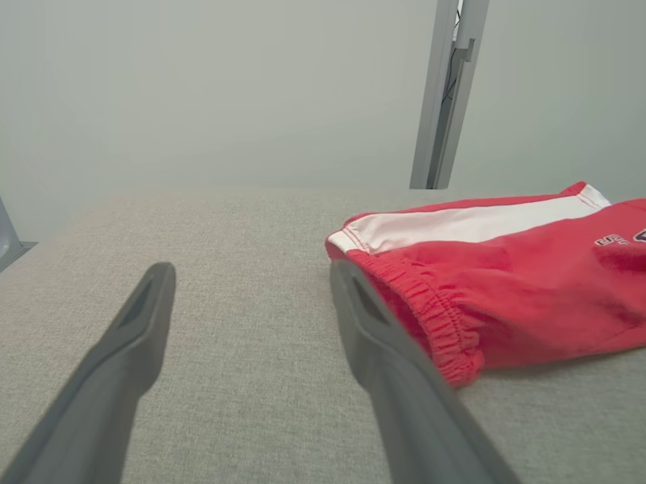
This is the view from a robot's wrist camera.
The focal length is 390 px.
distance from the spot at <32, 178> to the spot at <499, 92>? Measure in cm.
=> 97.3
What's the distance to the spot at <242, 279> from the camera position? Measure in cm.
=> 30.6
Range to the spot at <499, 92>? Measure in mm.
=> 700
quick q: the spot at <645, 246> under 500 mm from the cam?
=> Yes
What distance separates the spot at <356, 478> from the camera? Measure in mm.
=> 185
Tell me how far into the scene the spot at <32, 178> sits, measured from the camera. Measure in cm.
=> 80.3
